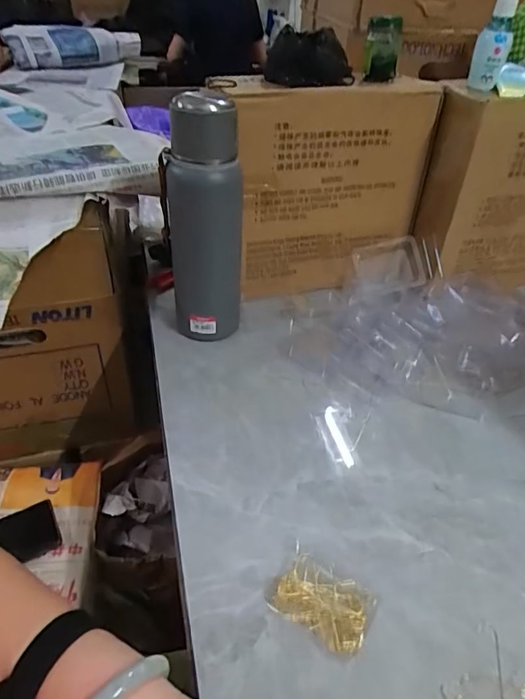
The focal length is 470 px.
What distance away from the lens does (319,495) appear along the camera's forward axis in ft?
1.430

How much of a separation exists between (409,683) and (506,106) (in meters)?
0.599

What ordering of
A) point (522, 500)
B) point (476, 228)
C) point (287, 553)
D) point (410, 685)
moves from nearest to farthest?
point (410, 685) → point (287, 553) → point (522, 500) → point (476, 228)

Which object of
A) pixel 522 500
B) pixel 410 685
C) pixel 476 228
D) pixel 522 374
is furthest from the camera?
pixel 476 228

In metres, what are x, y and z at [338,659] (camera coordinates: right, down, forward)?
(0.052, 0.212, 0.324)

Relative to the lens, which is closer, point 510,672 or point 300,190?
point 510,672

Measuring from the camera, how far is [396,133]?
600 mm

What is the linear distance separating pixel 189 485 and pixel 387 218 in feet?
1.553

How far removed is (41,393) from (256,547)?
1.798 feet

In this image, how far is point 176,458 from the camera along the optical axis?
0.455m

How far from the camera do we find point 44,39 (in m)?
1.339

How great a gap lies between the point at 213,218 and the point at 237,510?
329 millimetres

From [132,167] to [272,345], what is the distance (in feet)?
0.963

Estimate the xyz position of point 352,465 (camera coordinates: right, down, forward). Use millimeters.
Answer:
(88, 113, 462)

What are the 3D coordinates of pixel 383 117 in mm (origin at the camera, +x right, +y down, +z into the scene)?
(151, -288, 579)

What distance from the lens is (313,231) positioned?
66.1cm

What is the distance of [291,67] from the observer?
563mm

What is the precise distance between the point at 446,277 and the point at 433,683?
52.7 centimetres

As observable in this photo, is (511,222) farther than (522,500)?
Yes

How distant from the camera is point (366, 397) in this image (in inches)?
21.16

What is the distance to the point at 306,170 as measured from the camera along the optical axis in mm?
602

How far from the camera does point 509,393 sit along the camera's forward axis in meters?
0.557

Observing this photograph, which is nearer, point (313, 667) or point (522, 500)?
point (313, 667)
